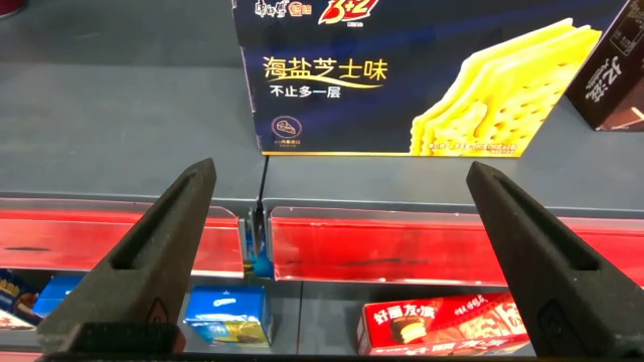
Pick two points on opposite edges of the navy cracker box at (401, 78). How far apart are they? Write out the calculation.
True span ≈ 16.1 cm
Endpoints: (247, 78), (572, 78)
Span in the image = 572 - 247 = 325 px
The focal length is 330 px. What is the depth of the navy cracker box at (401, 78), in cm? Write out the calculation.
Distance = focal length × true span / span in the image = 330 × 16.1 / 325 = 16.3 cm
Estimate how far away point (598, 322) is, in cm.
6.5
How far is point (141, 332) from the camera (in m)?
0.061
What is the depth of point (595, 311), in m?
0.066
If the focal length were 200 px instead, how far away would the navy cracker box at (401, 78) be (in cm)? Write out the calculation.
Distance = focal length × true span / span in the image = 200 × 16.1 / 325 = 9.9 cm
